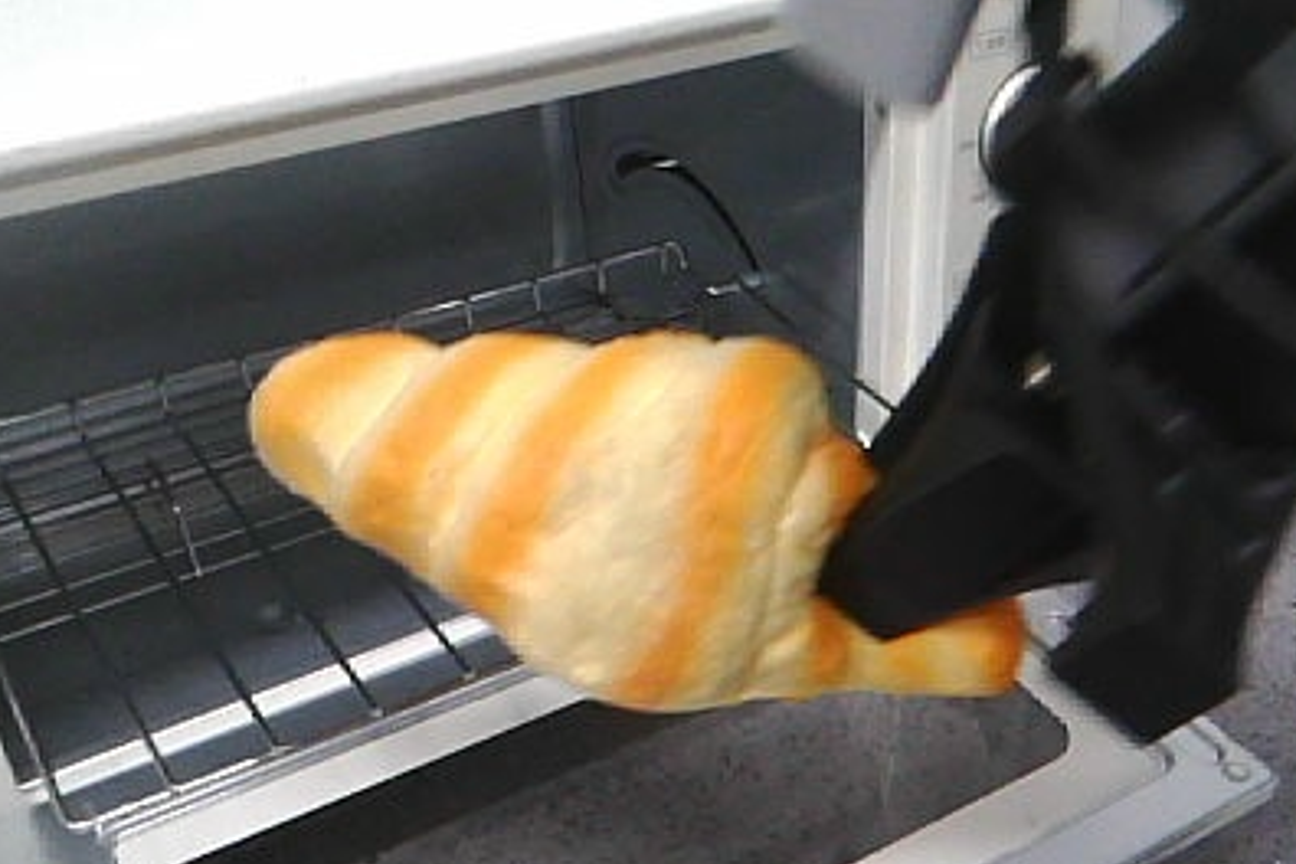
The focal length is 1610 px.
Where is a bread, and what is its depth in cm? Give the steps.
Pixel: (630, 499)
Edges: (638, 335), (638, 708)
Apparent size = 708 - 335 = 373 px
Actual size ≈ 6.6 cm
Depth = focal length · actual size / apparent size = 1610 · 6.6 / 373 = 28.5 cm
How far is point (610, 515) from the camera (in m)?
0.273
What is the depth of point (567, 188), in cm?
56.7
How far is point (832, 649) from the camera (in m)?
0.292
